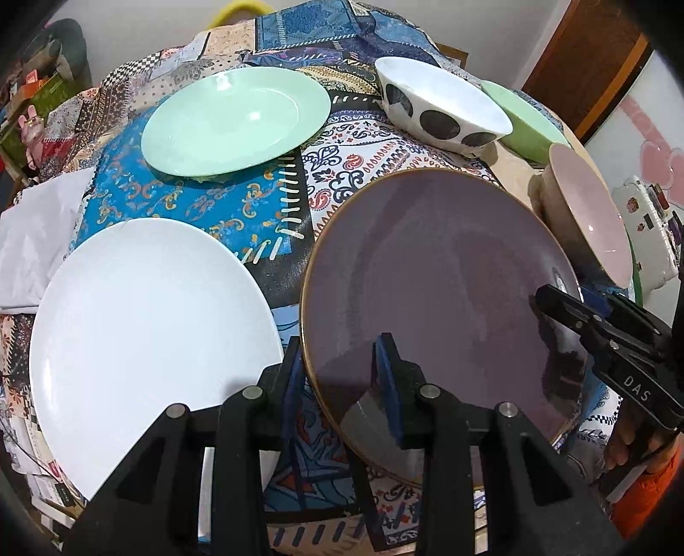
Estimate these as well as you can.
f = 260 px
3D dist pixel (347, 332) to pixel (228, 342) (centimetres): 6.1
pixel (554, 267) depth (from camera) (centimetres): 14.8
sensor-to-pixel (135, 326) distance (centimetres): 11.8
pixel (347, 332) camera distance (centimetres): 11.7
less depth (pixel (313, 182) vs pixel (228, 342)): pixel (228, 342)
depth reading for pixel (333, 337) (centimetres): 11.3
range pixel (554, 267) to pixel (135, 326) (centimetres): 28.4
